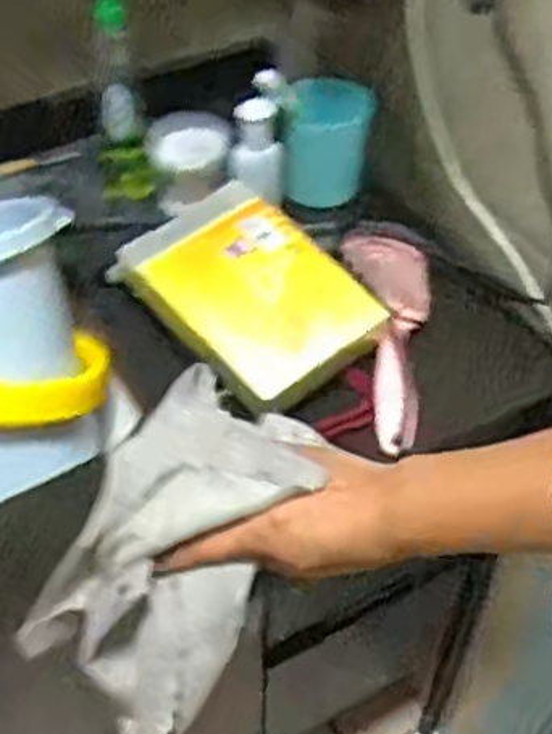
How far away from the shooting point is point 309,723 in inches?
51.10

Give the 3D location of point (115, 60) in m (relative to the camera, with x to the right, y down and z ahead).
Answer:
(-0.140, -0.267, 0.813)

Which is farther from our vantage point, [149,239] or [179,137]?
[179,137]

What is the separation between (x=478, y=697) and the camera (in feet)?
4.27

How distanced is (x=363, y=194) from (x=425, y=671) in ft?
2.44

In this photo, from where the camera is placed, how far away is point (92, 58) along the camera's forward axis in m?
0.81

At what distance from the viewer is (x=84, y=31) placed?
2.602 ft

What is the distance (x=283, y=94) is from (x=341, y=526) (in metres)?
0.43

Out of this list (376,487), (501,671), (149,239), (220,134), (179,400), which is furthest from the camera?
(501,671)

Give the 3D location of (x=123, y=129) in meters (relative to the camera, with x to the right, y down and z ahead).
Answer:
(-0.139, -0.216, 0.850)

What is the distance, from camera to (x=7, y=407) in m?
0.66

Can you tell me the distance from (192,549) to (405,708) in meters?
0.90

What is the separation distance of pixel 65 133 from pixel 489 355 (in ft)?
1.44

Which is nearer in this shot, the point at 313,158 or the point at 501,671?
the point at 313,158

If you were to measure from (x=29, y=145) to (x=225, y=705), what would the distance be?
799mm

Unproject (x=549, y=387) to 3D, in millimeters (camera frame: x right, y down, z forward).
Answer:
(218, 17, 755)

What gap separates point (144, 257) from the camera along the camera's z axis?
2.478ft

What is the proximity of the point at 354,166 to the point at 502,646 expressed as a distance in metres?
0.76

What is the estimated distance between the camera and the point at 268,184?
31.81 inches

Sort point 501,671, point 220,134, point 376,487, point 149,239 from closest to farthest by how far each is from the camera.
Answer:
point 376,487 < point 149,239 < point 220,134 < point 501,671

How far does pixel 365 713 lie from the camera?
1.31 meters

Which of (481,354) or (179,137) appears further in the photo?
(179,137)

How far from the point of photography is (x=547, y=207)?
749mm
